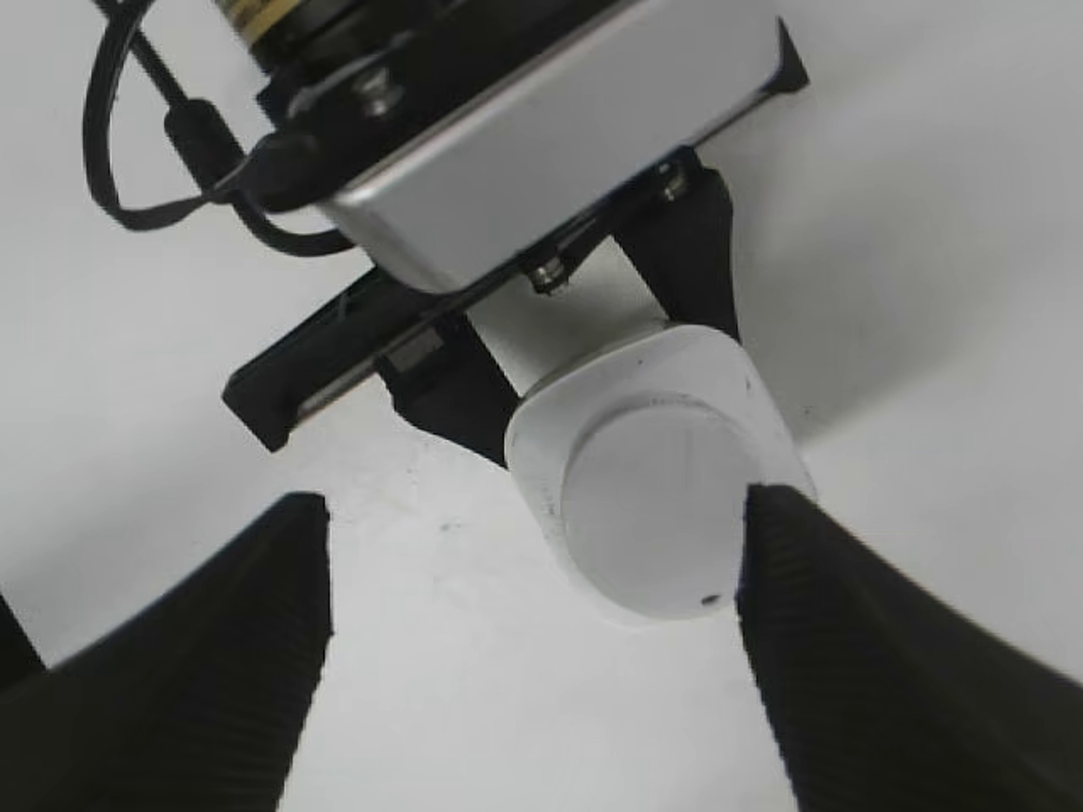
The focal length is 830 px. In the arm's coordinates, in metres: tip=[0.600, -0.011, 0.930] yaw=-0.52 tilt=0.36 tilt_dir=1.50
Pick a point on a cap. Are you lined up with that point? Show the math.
Cap: pixel (662, 481)
Spot straight below the gripper: (556, 506)
Offset right in the image ~ 0.019 m
Offset up in the image ~ 0.005 m
Image right, in the arm's axes = (cos(yaw), sin(yaw)) = (cos(-0.52), sin(-0.52)) = (0.868, -0.497)
Image up, in the arm's axes = (-sin(yaw), cos(yaw)) = (0.497, 0.868)
Move = offset right * image right + offset up * image up = 0.019 * (0.868, -0.497) + 0.005 * (0.497, 0.868) = (0.019, -0.005) m
Goal = tip + move = (0.600, -0.011) + (0.019, -0.005) = (0.619, -0.016) m
Distance to move = sqrt(0.019**2 + (-0.005)**2) = 0.01965 m
Lined up (within 0.02 m)? 0.01965 < 0.02, so yes
